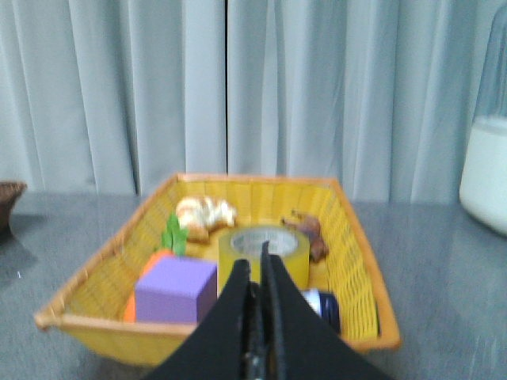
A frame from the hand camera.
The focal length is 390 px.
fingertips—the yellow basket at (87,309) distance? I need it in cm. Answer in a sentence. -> The gap from the gripper tips to the yellow basket at (87,309) is around 30.0cm.
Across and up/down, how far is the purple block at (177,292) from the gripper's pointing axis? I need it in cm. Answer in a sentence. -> The sideways and vertical offset from the gripper's axis to the purple block at (177,292) is 6.9cm left and 14.1cm down.
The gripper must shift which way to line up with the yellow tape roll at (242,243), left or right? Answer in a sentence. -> With respect to the fingers, the yellow tape roll at (242,243) is located on the left.
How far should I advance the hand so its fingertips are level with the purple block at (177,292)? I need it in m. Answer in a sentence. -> The forward offset of the purple block at (177,292) from the gripper's fingertips along the gripper's pointing direction is 0.188m.
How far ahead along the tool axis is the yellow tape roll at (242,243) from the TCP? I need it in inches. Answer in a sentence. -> Moving straight along its axis, the tool tip reaches the level of the yellow tape roll at (242,243) after 13.4in.
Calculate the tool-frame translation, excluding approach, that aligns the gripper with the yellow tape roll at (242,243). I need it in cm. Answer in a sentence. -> The alignment correction needed for the yellow tape roll at (242,243) in the gripper's frame is 1.7cm left and 17.9cm down.
